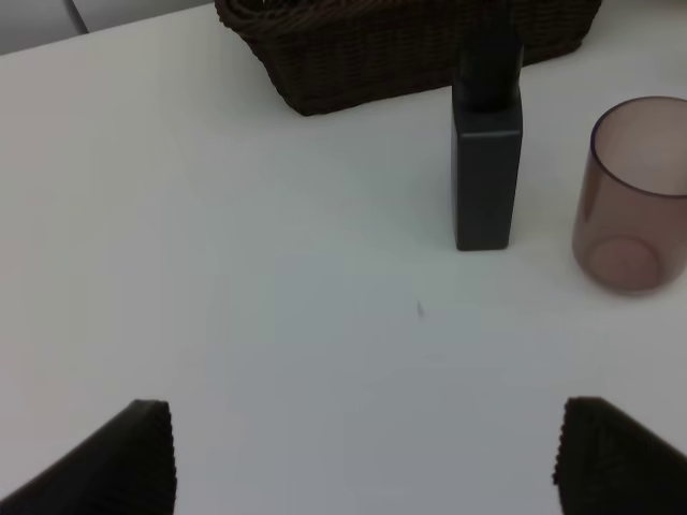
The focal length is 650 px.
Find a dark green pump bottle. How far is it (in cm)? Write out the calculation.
Pixel: (488, 173)
Opposite edges: (454, 126), (522, 126)
Size in the image = 522 − 454 = 68 px
Real size ≈ 3.5 cm
Depth = focal length × real size / size in the image = 650 × 3.5 / 68 = 33.5 cm
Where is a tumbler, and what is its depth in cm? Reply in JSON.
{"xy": [633, 197], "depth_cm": 31.5}
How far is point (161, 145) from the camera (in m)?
0.513
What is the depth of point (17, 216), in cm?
48.6
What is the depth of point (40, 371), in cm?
40.8
